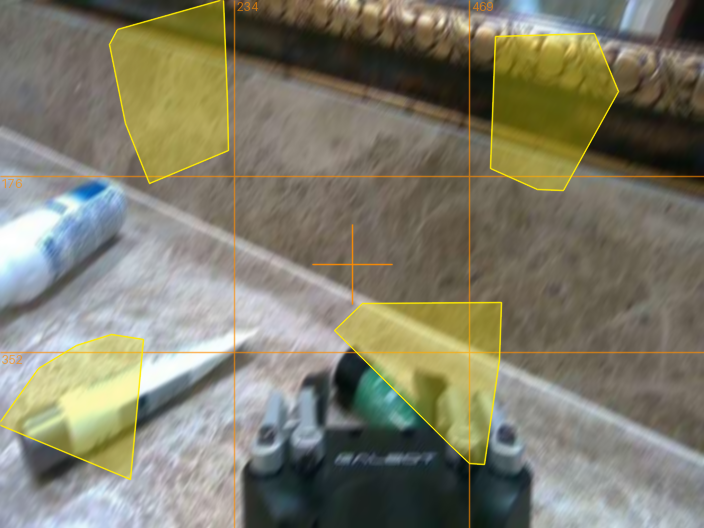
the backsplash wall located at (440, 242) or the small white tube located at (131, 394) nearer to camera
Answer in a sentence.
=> The small white tube sits closer.
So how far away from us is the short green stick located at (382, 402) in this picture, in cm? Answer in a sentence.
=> I'd say 20.1 centimeters.
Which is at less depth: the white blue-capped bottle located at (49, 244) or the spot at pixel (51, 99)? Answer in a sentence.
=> The white blue-capped bottle located at (49, 244) sits closer.
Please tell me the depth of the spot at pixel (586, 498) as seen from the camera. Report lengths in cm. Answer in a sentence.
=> The camera is 20.3 centimeters from the spot at pixel (586, 498).
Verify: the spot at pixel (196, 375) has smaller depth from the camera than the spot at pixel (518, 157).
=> yes
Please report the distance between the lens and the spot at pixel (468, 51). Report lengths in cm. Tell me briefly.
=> Approximately 22.8 centimeters.
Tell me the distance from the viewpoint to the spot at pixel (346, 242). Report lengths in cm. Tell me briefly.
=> Close to 30.9 centimeters.
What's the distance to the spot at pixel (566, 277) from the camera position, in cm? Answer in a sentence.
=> That's 24.7 centimeters.
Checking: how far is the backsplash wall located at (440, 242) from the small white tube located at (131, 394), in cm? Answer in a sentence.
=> The distance is about 21.4 centimeters.
